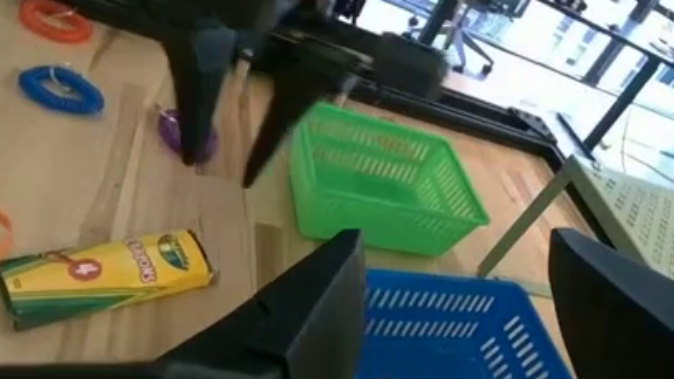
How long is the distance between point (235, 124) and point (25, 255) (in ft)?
0.67

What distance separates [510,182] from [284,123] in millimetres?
416

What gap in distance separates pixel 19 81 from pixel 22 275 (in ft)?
0.60

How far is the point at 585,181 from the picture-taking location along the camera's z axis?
357 mm

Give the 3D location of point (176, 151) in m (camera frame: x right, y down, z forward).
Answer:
(-0.118, -0.030, 0.424)

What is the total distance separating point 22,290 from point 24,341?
0.02 m

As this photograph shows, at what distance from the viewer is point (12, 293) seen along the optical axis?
0.923 ft

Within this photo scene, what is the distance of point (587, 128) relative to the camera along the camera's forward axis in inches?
132.75

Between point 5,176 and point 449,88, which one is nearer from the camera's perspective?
point 5,176

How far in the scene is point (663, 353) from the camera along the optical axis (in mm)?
62

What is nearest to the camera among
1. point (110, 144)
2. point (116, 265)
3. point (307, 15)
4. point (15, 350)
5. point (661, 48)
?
point (307, 15)

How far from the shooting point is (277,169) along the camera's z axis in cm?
45.8

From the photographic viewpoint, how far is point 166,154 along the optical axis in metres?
0.42

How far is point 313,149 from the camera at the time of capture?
0.46 meters

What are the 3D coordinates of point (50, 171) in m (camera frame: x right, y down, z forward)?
(-0.177, -0.012, 0.364)

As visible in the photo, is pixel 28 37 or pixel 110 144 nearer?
pixel 110 144

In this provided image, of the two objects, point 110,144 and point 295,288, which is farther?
point 110,144

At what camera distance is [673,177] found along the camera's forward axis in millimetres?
3422

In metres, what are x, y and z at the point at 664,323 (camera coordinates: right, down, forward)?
(0.041, 0.017, 0.062)

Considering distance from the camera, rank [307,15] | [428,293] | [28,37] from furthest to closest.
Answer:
[28,37] → [428,293] → [307,15]

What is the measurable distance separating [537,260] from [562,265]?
447mm

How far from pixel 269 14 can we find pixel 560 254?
0.14m

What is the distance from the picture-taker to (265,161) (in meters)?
0.28
